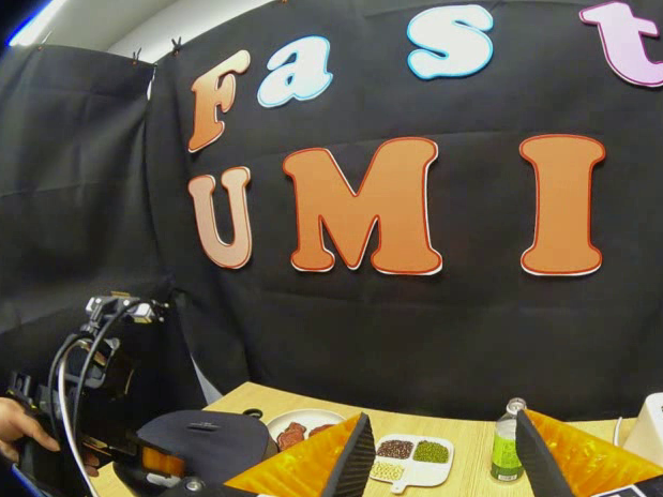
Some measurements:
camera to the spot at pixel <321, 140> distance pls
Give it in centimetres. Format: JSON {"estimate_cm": 75.2}
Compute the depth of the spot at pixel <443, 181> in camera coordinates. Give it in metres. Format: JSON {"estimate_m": 0.630}
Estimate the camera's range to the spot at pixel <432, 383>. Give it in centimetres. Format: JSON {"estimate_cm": 69.8}
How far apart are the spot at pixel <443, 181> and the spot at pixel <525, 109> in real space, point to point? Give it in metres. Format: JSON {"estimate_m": 0.237}
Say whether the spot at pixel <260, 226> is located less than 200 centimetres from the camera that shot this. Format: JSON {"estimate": true}
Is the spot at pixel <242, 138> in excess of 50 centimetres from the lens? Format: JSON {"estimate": true}
